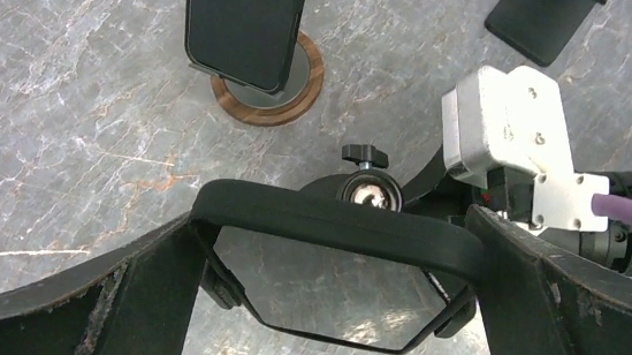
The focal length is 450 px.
Question: Would the gripper's fingertips stop short of the phone stand at (540, 12) on a forward move of 60cm?
Answer: No.

Question: Hey, can you tell whether the gripper is left or right of the phone stand at (540, 12) in this picture?
Answer: left

Question: To bring the wood-rimmed stand at (251, 106) to the phone stand at (540, 12), should the robot move it toward the left or the right side of the image?
Answer: right

Question: When the wood-rimmed stand at (251, 106) is moved to the phone stand at (540, 12), is the motion up or down in the image?
Answer: up

